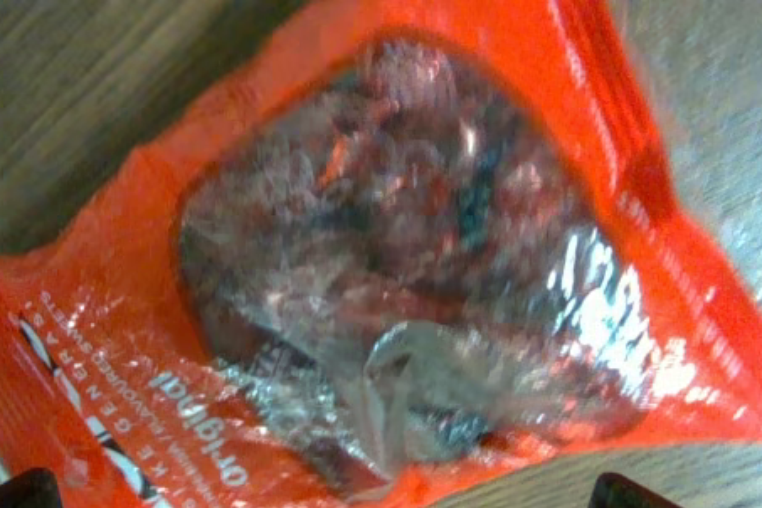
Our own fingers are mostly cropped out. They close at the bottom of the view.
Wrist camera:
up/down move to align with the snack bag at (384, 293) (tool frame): Up 1.2 in.
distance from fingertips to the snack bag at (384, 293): 1.5 in.
